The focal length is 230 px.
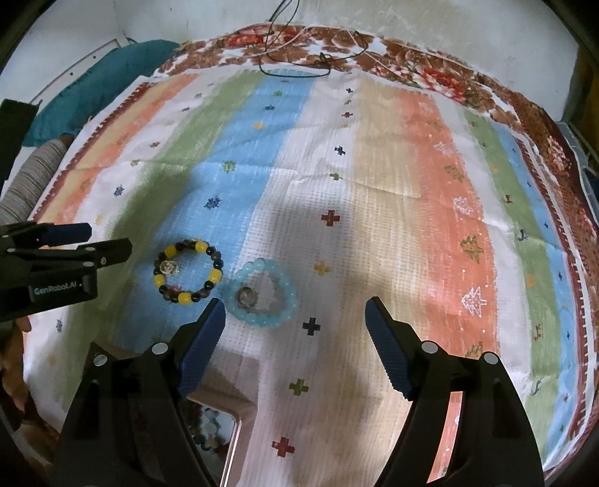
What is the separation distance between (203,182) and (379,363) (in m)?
0.29

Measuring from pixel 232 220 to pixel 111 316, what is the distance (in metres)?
0.18

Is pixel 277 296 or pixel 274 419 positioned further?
pixel 277 296

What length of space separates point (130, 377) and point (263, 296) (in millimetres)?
154

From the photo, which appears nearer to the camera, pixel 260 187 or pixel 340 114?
pixel 260 187

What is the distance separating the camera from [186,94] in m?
0.42

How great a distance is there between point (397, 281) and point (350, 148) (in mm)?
196

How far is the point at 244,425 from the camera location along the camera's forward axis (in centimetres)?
11.3

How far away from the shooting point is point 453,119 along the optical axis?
15.18 inches

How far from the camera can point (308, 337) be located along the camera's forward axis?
0.19 m

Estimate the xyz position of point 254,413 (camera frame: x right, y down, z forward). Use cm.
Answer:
(-3.7, 14.2, 15.4)

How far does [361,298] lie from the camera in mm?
207

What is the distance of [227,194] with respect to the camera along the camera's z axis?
268 mm

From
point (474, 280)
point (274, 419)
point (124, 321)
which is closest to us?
point (274, 419)

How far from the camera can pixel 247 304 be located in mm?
205

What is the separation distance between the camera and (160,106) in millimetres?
405

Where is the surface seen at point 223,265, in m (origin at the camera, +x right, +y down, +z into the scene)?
(-0.077, 0.021, 0.225)
